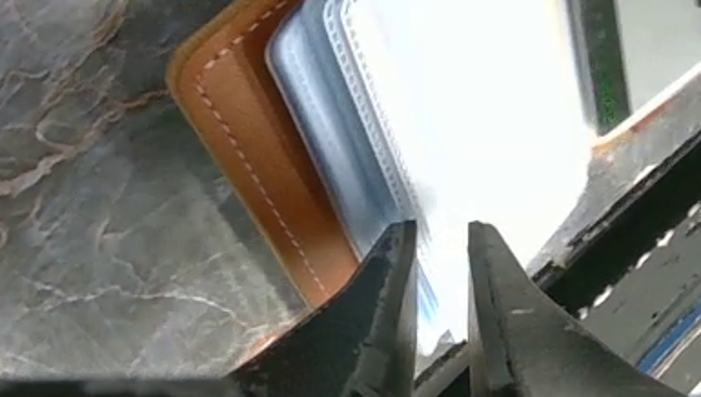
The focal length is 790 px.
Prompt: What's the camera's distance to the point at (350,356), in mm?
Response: 86 millimetres

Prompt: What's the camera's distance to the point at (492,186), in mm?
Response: 172 millimetres

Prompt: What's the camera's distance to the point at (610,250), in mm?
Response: 262 millimetres

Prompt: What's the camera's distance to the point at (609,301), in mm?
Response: 259 millimetres

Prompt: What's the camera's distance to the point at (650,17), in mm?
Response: 182 millimetres

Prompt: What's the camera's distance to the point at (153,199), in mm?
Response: 139 millimetres

